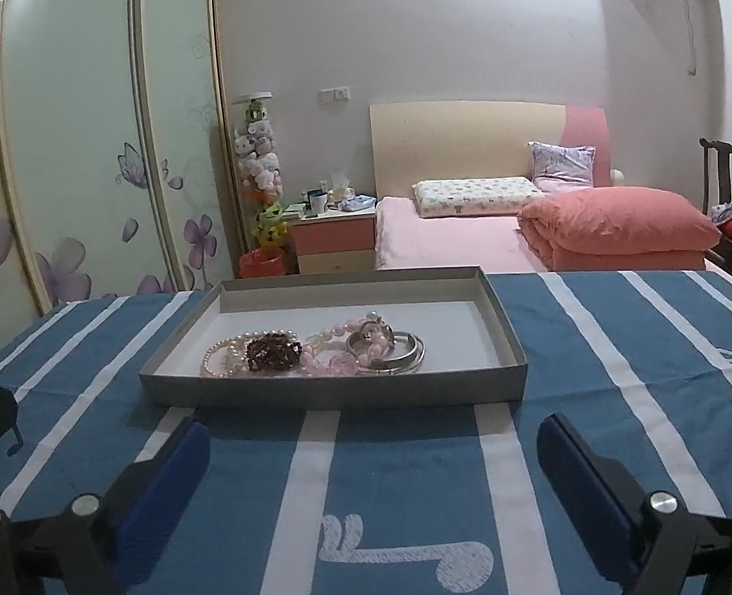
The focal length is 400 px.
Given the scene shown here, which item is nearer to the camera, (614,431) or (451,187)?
(614,431)

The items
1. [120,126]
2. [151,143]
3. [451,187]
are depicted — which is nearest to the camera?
[120,126]

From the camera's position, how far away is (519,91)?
2.014m

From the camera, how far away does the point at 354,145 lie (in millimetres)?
2210

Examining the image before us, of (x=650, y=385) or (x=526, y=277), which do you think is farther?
(x=526, y=277)

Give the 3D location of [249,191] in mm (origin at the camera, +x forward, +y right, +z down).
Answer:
(2173, -668, -614)

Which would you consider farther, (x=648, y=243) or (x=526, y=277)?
(x=648, y=243)

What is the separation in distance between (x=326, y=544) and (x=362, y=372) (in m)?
0.160

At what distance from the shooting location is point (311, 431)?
28.2 cm

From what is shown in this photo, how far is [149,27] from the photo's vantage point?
1.271m

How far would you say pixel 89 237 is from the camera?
3.600ft

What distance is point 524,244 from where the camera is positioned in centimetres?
148.4

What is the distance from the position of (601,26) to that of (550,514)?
280.3 cm

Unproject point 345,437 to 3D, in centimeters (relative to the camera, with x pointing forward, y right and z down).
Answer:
(27.5, -1.5, 10.0)

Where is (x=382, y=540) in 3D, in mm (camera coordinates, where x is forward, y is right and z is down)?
(194, 9, 136)

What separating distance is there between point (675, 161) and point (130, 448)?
316.2 centimetres

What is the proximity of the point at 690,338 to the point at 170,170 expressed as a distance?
188.1cm

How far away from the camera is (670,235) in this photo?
1039 mm

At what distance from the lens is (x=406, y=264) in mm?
1403

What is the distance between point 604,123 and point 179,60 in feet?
8.007

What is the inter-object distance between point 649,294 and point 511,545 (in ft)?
1.323

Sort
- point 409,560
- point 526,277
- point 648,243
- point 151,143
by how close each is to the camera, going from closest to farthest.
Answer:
point 409,560
point 526,277
point 648,243
point 151,143

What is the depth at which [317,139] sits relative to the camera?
7.236ft
